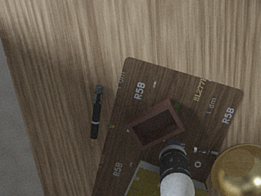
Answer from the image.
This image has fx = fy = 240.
**From where the camera sits, does the bolt at pixel [200, 150] lie nearer than the bottle at pixel [176, 182]? Write 1 for yes and 0 for no.**
0

**Please compute the straight-line distance between the tray at pixel [155, 124] and the marker at pixel [96, 113]. Use meters.**
0.117 meters

**Say the depth of the bowl at pixel [243, 171]. Use meters.**
0.489 meters

**Say the depth of the spot at [36, 172]. Use meters.**
0.961 meters

**What depth would a depth sensor at the camera report for the marker at pixel [96, 113], in meters?**
0.471 meters

**So which is further, the tray at pixel [155, 124] or the spot at [183, 5]?**
The tray at pixel [155, 124]

